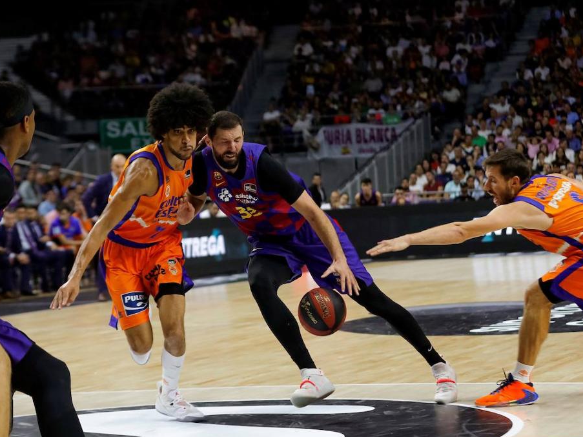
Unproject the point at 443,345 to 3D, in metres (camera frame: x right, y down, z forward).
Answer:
(1.22, 1.02, 8.55)

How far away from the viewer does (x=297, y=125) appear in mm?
23161

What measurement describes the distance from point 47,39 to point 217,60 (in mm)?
5235

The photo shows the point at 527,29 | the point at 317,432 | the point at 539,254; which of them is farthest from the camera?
the point at 527,29

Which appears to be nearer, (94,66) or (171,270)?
(171,270)

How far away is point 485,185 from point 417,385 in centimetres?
135

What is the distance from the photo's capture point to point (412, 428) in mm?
5414

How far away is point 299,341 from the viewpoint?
617cm

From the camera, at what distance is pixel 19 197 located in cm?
1778

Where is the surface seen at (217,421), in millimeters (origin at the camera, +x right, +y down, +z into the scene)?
(-419, 1143, 5990)

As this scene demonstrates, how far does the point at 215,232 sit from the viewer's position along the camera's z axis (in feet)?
57.7

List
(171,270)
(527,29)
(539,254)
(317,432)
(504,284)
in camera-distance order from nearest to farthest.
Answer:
(317,432) → (171,270) → (504,284) → (539,254) → (527,29)

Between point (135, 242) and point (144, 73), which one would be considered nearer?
point (135, 242)

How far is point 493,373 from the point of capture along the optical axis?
7.09 meters

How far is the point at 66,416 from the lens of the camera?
3889mm

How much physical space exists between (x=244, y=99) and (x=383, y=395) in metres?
19.5

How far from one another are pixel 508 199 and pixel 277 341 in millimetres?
3674

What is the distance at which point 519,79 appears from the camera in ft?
74.6

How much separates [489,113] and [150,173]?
16.6 meters

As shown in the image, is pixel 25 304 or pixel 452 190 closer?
pixel 25 304

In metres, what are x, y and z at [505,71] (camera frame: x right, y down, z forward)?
(4.91, -3.37, 24.48)

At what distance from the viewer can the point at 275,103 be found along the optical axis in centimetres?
2470

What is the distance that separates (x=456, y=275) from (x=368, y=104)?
30.9 ft
